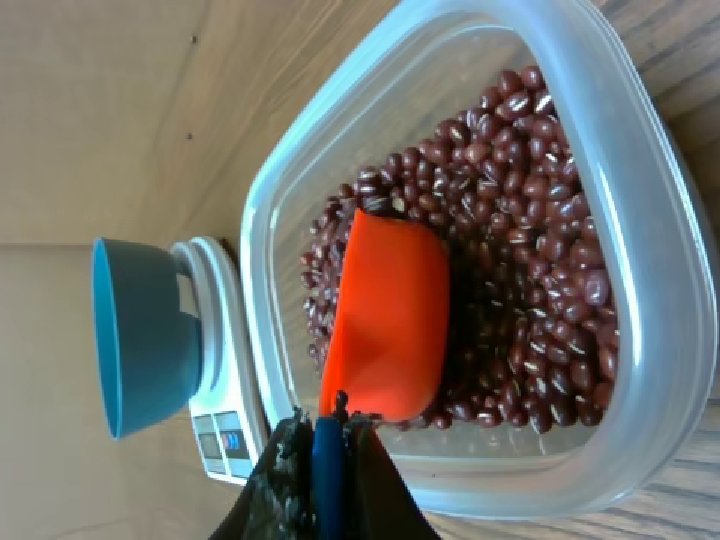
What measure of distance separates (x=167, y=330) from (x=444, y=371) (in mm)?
256

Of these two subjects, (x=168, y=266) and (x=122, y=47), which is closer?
(x=168, y=266)

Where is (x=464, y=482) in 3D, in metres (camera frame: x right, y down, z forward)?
(0.024, 0.049, 0.114)

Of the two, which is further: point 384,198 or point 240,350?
point 240,350

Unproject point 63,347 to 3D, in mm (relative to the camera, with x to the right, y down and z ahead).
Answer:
(-653, 170, 1044)

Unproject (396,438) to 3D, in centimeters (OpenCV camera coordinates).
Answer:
(1.3, 6.1, 17.7)

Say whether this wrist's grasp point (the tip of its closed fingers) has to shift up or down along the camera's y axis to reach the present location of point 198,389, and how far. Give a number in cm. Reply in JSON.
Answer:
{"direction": "down", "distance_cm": 6.4}

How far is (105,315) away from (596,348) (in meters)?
0.46

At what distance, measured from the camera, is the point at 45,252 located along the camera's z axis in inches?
41.27

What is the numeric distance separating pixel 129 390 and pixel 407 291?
27.6 cm

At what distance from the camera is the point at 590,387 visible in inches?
4.58

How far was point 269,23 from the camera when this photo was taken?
13.58 inches

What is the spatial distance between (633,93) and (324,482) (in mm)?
79

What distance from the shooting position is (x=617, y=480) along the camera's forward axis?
0.08m

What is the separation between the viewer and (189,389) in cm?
38.1

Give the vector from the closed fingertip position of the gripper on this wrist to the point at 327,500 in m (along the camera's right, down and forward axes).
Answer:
(-0.001, -0.001, -0.025)

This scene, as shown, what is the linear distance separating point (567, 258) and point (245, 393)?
298mm

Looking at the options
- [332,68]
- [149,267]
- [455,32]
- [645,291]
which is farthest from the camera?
[149,267]

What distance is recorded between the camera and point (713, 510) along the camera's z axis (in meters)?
0.13

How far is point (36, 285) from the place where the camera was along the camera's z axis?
1.03m

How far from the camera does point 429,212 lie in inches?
6.35

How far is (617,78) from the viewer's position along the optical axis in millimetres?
80

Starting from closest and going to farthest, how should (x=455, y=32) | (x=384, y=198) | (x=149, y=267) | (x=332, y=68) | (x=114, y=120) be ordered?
(x=455, y=32), (x=384, y=198), (x=332, y=68), (x=149, y=267), (x=114, y=120)

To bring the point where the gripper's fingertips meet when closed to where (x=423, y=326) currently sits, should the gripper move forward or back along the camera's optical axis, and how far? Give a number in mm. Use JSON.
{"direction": "forward", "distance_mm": 42}

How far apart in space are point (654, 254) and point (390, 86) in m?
0.08

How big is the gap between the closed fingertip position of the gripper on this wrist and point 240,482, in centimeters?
34.5

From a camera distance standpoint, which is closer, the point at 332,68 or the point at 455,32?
the point at 455,32
